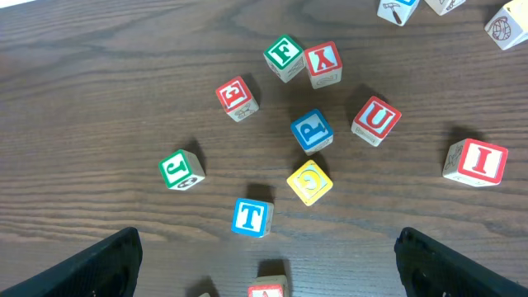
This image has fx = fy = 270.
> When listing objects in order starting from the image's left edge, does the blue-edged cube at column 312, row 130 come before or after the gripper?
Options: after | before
after
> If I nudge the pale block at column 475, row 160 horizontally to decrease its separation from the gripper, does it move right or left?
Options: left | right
left
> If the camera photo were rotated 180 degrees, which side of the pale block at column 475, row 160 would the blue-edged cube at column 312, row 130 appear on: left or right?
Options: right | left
right
